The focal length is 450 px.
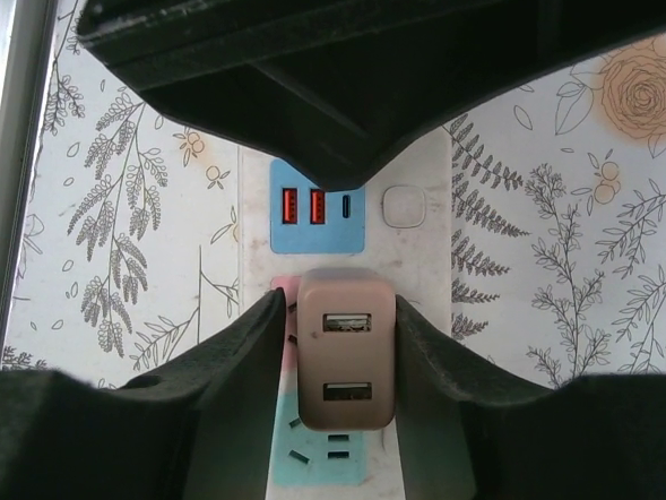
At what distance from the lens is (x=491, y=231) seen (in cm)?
19.3

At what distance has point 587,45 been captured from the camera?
59 mm

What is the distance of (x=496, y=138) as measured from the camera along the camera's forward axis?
0.193m

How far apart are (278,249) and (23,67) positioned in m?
0.135

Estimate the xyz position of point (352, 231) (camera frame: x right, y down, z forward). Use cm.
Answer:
(0.7, -0.7, 16.0)

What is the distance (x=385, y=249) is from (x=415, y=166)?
0.105 ft

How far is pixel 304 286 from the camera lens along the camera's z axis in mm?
117

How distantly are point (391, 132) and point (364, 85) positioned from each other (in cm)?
1.6

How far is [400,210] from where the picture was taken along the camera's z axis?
160 millimetres

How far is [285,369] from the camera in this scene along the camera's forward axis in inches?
6.22

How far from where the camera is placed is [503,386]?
2.87 inches

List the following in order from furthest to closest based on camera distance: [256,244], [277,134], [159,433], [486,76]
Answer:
1. [256,244]
2. [277,134]
3. [486,76]
4. [159,433]

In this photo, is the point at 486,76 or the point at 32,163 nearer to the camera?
the point at 486,76

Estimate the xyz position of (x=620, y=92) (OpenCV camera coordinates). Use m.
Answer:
(0.129, -0.071, 0.195)

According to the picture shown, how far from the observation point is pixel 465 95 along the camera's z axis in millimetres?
80

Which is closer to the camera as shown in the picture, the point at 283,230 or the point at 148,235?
the point at 283,230

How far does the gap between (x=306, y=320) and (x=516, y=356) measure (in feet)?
0.401

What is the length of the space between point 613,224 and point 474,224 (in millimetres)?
64

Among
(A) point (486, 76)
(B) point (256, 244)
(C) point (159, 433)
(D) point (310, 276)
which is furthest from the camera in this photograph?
(B) point (256, 244)

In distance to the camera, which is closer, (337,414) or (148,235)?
(337,414)

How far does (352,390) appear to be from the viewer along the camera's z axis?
116mm

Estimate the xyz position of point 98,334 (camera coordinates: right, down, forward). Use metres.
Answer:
(-0.098, 0.035, 0.186)
